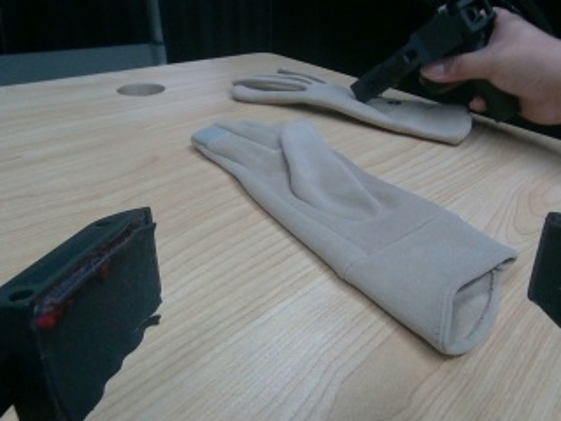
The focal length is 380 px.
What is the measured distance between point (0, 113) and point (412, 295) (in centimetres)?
38.3

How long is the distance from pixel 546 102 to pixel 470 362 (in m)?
0.240

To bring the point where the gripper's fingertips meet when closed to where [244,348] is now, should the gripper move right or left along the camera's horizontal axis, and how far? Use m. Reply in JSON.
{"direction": "left", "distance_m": 0.032}

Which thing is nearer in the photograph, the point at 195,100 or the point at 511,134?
the point at 511,134

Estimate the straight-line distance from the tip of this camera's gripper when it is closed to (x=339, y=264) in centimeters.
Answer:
8.6

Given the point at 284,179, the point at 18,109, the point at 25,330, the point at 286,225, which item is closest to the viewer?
the point at 25,330

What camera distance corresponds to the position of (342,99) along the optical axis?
37.3cm

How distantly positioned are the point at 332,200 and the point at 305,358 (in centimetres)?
12.0

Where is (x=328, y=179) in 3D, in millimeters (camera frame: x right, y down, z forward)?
(34, -22, 266)

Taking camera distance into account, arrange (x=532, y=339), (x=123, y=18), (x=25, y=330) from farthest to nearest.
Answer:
(x=123, y=18) → (x=532, y=339) → (x=25, y=330)

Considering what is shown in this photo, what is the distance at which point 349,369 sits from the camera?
5.77 inches

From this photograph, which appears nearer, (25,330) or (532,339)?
(25,330)

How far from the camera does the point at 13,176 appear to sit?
265mm

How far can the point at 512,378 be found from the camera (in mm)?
142

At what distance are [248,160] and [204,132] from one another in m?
0.049

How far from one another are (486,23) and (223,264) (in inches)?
11.34

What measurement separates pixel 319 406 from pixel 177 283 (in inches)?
3.43

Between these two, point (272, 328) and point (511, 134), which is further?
point (511, 134)

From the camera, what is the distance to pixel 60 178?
264 millimetres

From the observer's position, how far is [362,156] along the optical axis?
306 mm

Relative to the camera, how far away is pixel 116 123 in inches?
13.69

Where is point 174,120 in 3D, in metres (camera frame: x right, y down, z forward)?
(-0.097, -0.084, 0.361)

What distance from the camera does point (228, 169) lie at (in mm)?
278

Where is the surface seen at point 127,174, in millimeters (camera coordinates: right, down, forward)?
(-105, -25, 271)

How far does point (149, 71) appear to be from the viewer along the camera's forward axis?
0.501 metres

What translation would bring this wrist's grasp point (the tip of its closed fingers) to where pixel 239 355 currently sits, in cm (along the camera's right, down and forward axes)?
(-3.4, 5.0, 3.9)

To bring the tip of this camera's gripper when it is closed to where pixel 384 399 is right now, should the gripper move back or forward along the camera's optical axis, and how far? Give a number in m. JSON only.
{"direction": "forward", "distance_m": 0.024}
